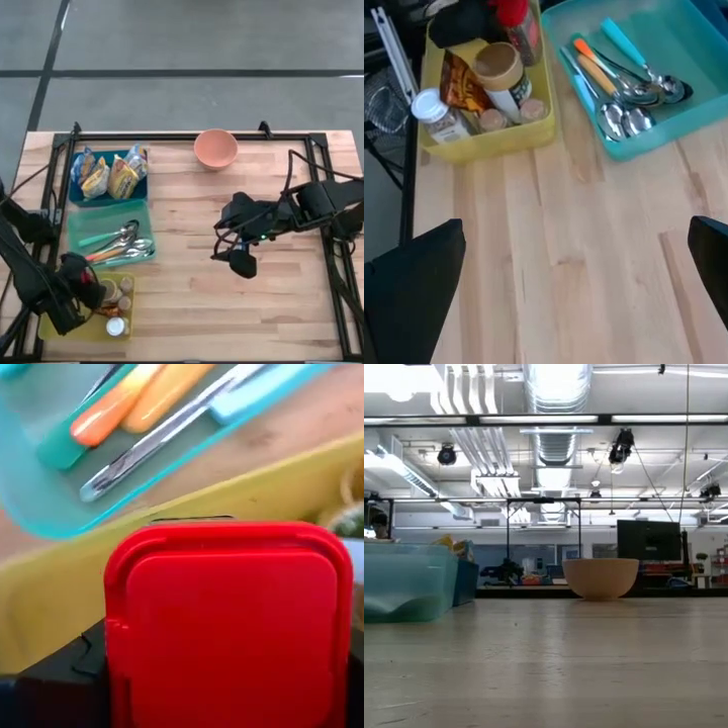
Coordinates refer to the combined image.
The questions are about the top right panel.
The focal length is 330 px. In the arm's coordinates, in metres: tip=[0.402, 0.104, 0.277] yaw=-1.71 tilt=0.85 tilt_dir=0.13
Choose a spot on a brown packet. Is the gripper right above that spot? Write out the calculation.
Brown packet: at (464, 90)
Where the gripper would land: (639, 309)
Error right in the picture: about -0.187 m
Error up in the picture: about 0.260 m
Picture right, in the arm's axes = (cos(yaw), sin(yaw)) = (cos(-1.71), sin(-1.71)) = (-0.139, -0.990)
Picture up, in the arm's axes = (-sin(yaw), cos(yaw)) = (0.990, -0.139)
Move = error right * picture right + error up * picture up = -0.187 * (-0.139, -0.990) + 0.260 * (0.990, -0.139) = (0.283, 0.149) m
New position = tip + move = (0.402, 0.104) + (0.283, 0.149) = (0.685, 0.253) m
Length of the move = sqrt(0.283^2 + 0.149^2) = 0.320 m
Lined up (within 0.02 m)? 0.320 >= 0.02, so no
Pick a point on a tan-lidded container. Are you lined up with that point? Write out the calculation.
Tan-lidded container: at (498, 67)
Where the gripper would land: (639, 309)
Error right in the picture: about -0.127 m
Error up in the picture: about 0.258 m
Picture right, in the arm's axes = (cos(yaw), sin(yaw)) = (cos(-1.71), sin(-1.71)) = (-0.139, -0.990)
Picture up, in the arm's axes = (-sin(yaw), cos(yaw)) = (0.990, -0.139)
Move = error right * picture right + error up * picture up = -0.127 * (-0.139, -0.990) + 0.258 * (0.990, -0.139) = (0.273, 0.090) m
New position = tip + move = (0.402, 0.104) + (0.273, 0.090) = (0.675, 0.194) m
Length of the move = sqrt(0.273^2 + 0.090^2) = 0.287 m
Lined up (within 0.02 m)? 0.287 >= 0.02, so no
